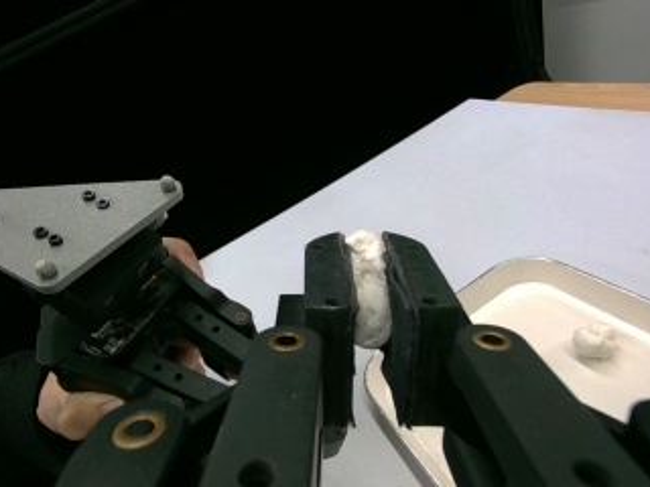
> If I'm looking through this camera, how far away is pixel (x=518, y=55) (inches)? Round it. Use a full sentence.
Pixel (x=518, y=55) is at a depth of 50 inches.
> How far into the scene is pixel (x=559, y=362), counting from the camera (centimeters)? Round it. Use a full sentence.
In camera coordinates, pixel (x=559, y=362) has a depth of 25 centimeters.
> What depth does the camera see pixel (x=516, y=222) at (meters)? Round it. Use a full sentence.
The distance from the camera to pixel (x=516, y=222) is 0.37 meters.
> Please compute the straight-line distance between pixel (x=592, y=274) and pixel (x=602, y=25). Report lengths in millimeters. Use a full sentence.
Measured in 3D, the distance from pixel (x=592, y=274) to pixel (x=602, y=25) is 1200 millimeters.
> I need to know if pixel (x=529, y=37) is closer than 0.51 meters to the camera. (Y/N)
N
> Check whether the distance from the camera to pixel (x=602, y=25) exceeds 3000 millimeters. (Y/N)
N
